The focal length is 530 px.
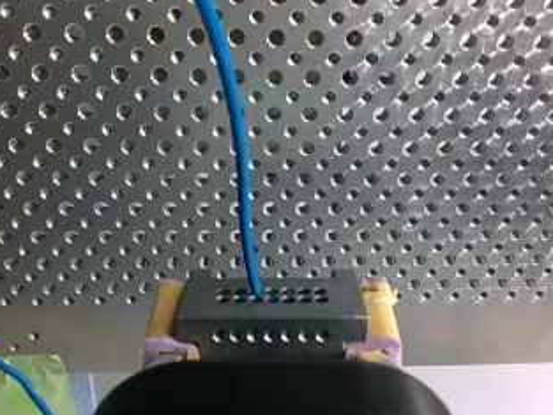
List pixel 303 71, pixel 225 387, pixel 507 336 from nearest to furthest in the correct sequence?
pixel 225 387 → pixel 303 71 → pixel 507 336

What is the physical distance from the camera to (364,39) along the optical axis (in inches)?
10.83

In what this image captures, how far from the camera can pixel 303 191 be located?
0.317 meters

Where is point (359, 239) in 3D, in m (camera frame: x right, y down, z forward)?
(0.053, 0.020, 0.339)

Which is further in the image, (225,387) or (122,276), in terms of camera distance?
(122,276)

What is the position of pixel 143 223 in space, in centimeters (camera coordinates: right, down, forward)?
(-8.0, 1.0, 31.8)

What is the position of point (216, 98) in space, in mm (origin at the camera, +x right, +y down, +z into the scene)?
(-32, -59, 287)

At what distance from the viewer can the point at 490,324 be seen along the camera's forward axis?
0.382 metres

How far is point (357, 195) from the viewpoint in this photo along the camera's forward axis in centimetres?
32.3

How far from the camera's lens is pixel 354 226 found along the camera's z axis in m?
0.332

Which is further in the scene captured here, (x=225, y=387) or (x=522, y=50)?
(x=522, y=50)

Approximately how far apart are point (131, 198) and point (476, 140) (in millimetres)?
202

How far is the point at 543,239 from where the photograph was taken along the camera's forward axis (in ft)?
1.149

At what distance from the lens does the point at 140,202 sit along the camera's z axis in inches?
12.23

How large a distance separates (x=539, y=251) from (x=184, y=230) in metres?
0.232

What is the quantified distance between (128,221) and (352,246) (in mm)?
140

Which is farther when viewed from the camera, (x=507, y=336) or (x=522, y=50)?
(x=507, y=336)

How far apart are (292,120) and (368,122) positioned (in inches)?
1.68

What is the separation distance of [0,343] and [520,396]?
1.268ft

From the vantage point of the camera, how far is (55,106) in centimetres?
28.0

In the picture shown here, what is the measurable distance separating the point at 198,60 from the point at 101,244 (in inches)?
5.03

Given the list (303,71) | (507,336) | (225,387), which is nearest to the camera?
(225,387)

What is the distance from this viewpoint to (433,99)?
0.967 feet
